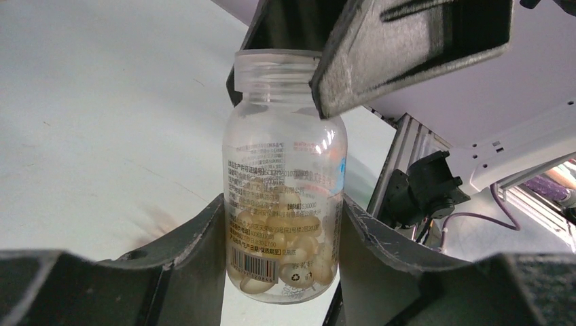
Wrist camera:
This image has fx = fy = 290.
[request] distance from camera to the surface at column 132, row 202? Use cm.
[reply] 38.3 cm.
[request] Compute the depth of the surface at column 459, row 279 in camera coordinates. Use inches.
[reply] 1.7 in.
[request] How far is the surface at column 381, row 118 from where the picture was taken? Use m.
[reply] 0.739 m.
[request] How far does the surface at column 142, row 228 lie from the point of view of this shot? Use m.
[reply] 0.371 m.
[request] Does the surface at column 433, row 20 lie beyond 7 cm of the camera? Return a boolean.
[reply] True
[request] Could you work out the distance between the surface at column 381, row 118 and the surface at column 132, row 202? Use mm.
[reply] 588 mm.
